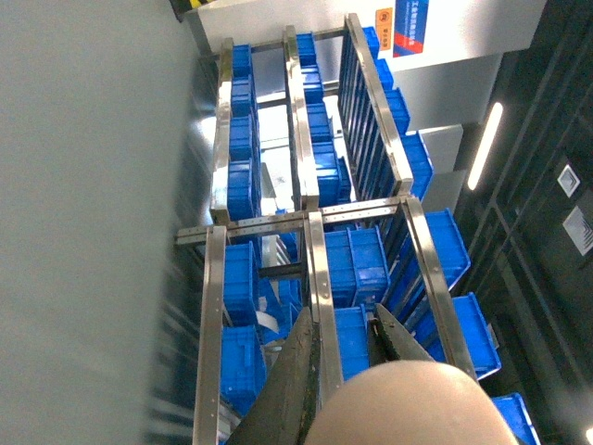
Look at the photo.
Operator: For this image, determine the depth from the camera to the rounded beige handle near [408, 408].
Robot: 69 mm
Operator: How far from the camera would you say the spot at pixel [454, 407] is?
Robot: 68 mm
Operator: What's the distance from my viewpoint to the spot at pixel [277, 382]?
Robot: 77 mm
